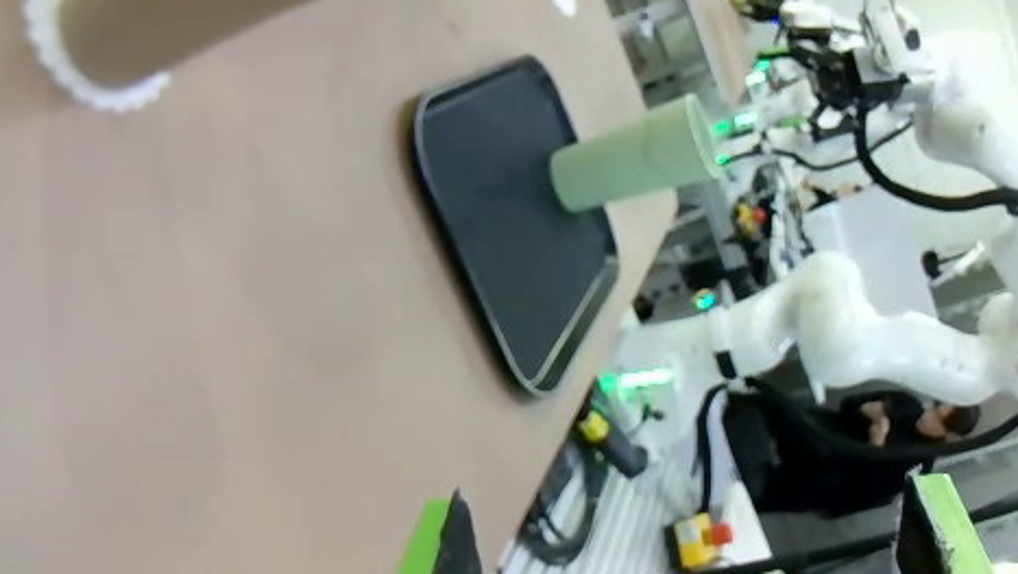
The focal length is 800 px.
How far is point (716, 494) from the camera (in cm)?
136.3
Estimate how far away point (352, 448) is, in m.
0.421
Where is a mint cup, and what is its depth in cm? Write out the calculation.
Location: (661, 151)
Edge pixels: (624, 125), (641, 193)
Size in pixels = sqrt((641 - 624)^2 + (193 - 125)^2) = 70 px
Actual size: about 6.9 cm
Distance from the camera = focal length * actual size / size in pixels = 800 * 6.9 / 70 = 78.9 cm
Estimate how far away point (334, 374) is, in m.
0.428
